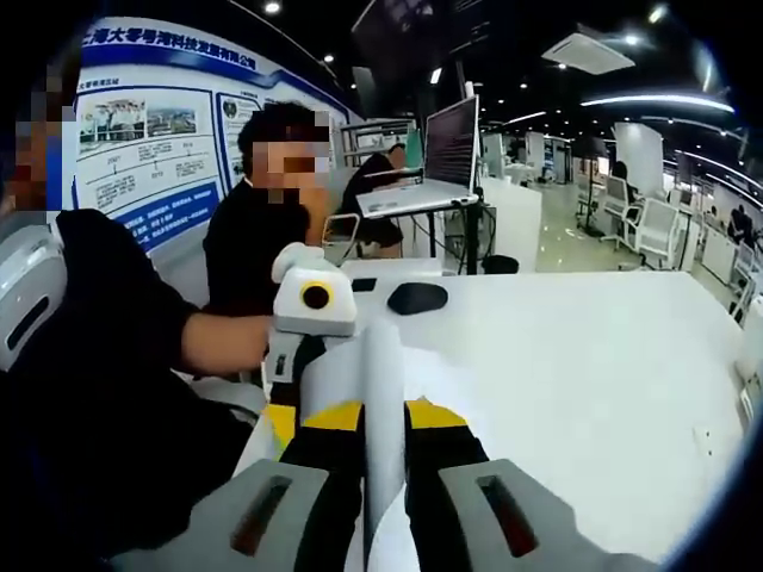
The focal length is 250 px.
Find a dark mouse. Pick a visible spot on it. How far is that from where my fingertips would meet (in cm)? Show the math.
Where the fingertips would meet: pixel (403, 391), depth ≈ 12.8 cm
Dark mouse: pixel (411, 298), depth ≈ 42.2 cm
Forward = object depth - fingertip depth = 42.2 - 12.8 = 29.4 cm
Right of the fingertips ≈ 3.8 cm
Down from the fingertips ≈ -4.0 cm
Straight-line distance = √(forward² + right² + down²) = √(29.4² + 3.8² + (-4.0)²) = 29.9 cm
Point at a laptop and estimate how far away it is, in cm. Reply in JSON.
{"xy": [451, 128], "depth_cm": 55.0}
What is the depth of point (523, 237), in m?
1.721
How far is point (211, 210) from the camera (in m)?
1.404
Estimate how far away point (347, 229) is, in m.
1.950
